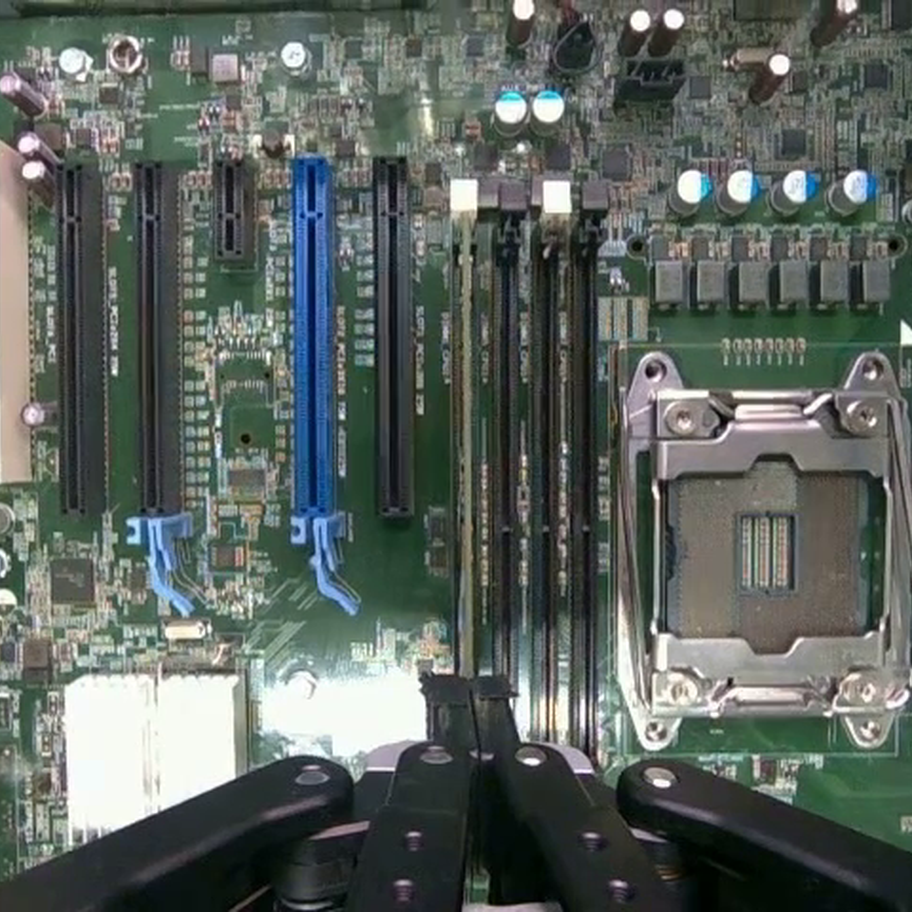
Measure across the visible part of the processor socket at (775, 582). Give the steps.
Real size ≈ 8.4 cm
Endpoints: (774, 391), (777, 716)
Size in pixels = √((777 − 774)² + (716 − 391)²) = 325 px
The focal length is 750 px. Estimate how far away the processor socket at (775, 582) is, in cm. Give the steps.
Depth = focal length × real size / size in pixels = 750 × 8.4 / 325 = 19.4 cm
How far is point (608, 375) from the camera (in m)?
0.195
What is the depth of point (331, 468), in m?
0.196
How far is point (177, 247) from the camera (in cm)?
19.7
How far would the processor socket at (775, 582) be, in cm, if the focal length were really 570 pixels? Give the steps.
Depth = focal length × real size / size in pixels = 570 × 8.4 / 325 = 14.7 cm
